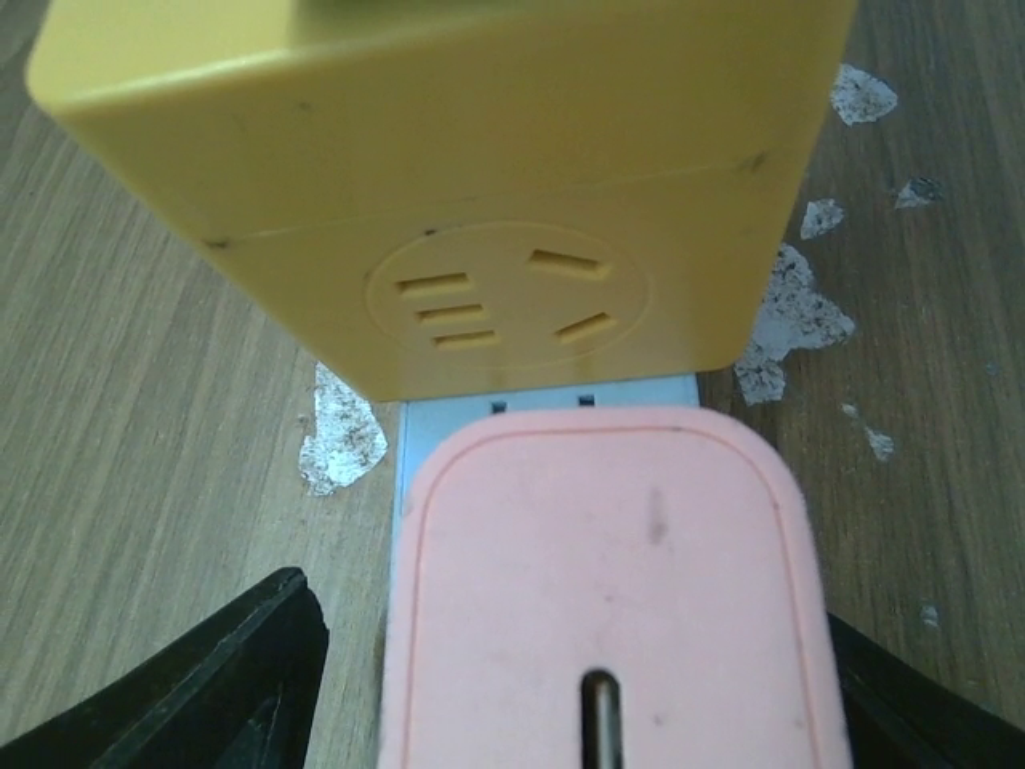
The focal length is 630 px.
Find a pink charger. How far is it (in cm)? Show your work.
Position in the image: (606, 593)
Endpoints: (393, 588), (819, 588)
Apparent span = 819 - 393 = 426 px
Physical span: about 2.7 cm
Depth = focal length * physical span / apparent span = 630 * 2.7 / 426 = 4.0 cm
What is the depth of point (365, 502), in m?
0.119
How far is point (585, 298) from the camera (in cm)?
6.9
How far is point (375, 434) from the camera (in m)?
0.124
